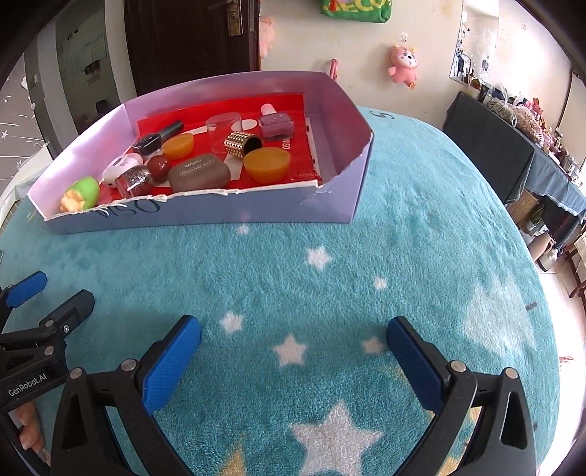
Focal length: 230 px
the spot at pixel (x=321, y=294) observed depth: 0.120 m.
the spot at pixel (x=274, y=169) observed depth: 0.155 m.
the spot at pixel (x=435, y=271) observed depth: 0.128 m.
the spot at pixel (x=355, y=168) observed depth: 0.110 m.
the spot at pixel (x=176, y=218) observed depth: 0.136 m.
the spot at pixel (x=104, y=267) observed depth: 0.126 m.
